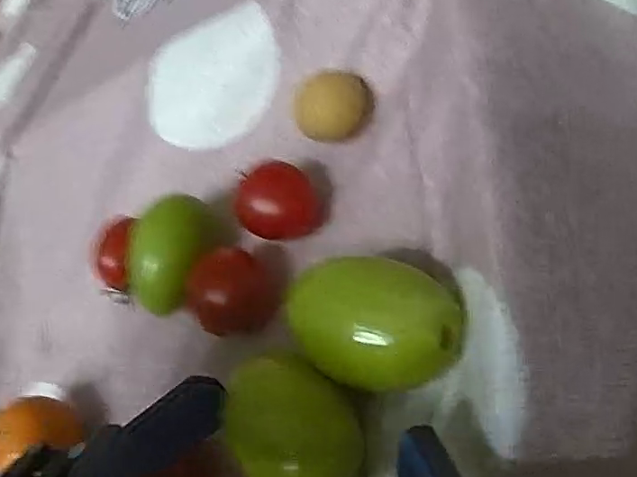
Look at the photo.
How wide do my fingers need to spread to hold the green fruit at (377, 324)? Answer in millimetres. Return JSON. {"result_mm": 33}
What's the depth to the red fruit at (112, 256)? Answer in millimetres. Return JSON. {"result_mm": 217}
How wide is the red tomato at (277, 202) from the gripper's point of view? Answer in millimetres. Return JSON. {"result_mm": 29}
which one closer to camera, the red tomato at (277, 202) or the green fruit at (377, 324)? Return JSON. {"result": "green fruit"}
